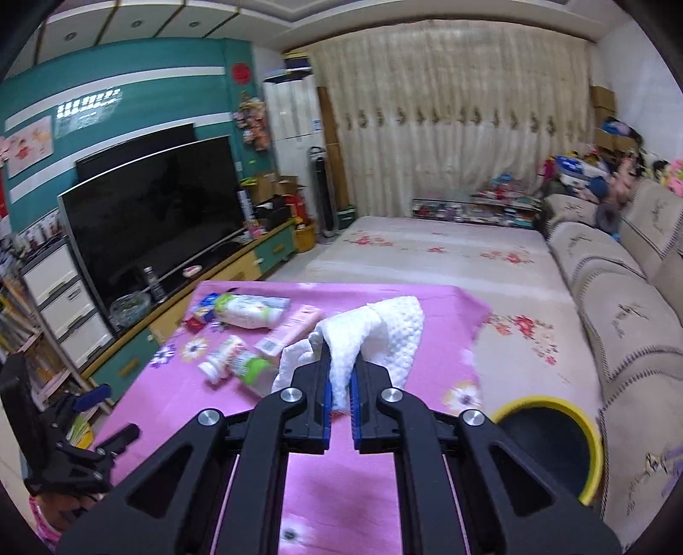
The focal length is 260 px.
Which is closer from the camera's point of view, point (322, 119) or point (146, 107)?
point (146, 107)

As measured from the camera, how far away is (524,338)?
92.8 centimetres

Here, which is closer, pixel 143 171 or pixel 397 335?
pixel 397 335

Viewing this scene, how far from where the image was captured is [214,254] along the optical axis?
1.785m

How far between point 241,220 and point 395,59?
7.203 ft

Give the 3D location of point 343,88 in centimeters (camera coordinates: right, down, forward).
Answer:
(4.9, -204.6, 227.2)

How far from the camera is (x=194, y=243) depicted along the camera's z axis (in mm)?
1732

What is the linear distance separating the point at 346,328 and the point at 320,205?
2523 mm

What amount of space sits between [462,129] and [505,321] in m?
1.996

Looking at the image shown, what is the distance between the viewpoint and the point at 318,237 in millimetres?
2611

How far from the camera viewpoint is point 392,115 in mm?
2268

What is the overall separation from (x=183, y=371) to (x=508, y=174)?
283.5 centimetres

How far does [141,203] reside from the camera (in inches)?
50.89

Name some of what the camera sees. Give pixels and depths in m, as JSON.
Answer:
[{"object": "white paper towel", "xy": [375, 337], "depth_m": 0.117}]

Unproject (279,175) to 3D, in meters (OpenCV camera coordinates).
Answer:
(-0.570, -0.998, 2.332)

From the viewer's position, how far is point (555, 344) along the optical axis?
33.04 inches

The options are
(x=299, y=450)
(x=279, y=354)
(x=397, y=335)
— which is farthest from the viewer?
(x=279, y=354)

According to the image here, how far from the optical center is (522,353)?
0.862 m
